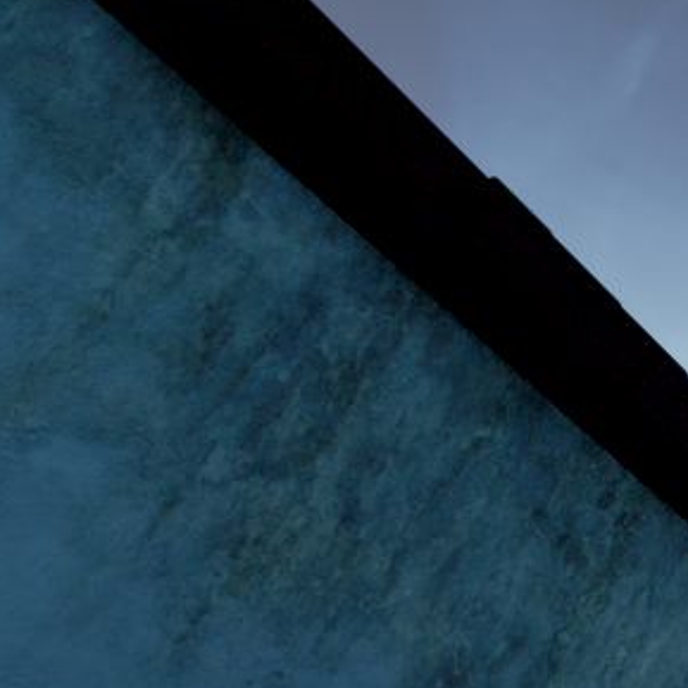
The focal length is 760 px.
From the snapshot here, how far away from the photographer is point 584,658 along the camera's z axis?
175 centimetres

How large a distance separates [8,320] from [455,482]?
917 millimetres

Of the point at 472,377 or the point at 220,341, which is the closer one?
the point at 220,341

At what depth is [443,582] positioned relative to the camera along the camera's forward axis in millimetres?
1631

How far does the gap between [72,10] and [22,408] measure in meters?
0.70

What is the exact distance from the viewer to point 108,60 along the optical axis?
1462 mm

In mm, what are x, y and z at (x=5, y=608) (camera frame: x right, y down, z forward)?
(-551, 443, 1351)

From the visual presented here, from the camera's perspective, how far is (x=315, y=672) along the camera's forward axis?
4.99ft

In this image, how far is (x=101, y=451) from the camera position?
4.64ft

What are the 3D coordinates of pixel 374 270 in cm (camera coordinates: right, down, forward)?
(7, -15, 162)

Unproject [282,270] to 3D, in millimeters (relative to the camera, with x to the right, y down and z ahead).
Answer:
(-113, -143, 1549)

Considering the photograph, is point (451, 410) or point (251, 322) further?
point (451, 410)

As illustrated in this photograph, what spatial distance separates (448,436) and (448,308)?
0.28 m

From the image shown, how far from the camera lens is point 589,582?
176 cm

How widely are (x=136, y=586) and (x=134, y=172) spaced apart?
0.75 meters

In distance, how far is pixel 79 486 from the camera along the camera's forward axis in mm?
1401

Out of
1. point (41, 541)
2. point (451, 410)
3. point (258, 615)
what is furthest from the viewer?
point (451, 410)

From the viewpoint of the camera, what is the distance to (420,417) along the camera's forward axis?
1.63m

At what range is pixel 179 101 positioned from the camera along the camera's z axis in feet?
4.93

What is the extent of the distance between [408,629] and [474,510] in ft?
0.95

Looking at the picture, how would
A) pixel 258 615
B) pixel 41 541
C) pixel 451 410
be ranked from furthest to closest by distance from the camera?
1. pixel 451 410
2. pixel 258 615
3. pixel 41 541

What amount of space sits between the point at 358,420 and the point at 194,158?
599 mm

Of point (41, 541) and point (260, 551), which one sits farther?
point (260, 551)
